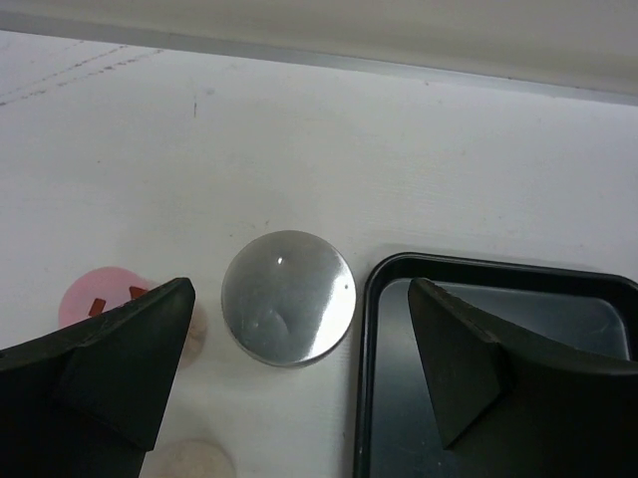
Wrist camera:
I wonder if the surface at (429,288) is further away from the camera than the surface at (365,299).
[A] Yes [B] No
[B] No
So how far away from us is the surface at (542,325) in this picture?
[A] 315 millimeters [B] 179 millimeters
[A] 315 millimeters
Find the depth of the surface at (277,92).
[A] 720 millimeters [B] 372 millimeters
[B] 372 millimeters
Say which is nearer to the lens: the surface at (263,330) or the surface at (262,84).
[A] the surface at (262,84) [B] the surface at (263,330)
[B] the surface at (263,330)
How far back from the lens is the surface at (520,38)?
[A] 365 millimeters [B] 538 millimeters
[A] 365 millimeters
